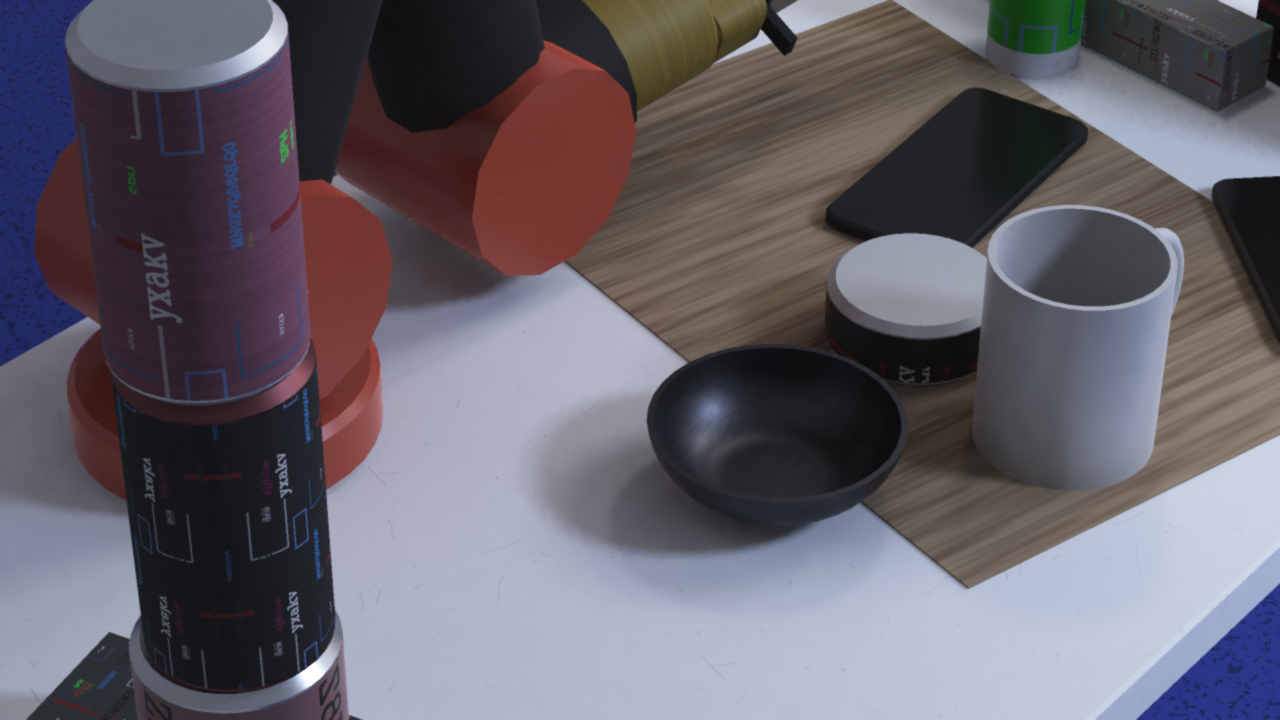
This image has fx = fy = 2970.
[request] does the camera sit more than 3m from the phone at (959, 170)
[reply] no
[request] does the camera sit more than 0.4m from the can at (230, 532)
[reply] yes
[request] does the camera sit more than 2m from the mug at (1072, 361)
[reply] no
